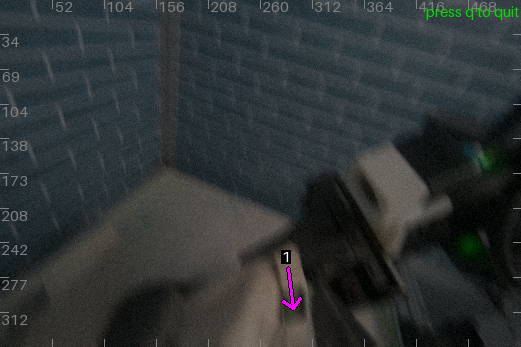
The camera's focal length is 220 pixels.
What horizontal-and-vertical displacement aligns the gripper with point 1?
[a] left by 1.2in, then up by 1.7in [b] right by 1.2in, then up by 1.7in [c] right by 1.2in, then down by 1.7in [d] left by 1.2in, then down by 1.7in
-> c
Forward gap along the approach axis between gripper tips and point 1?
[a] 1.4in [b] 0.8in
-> b
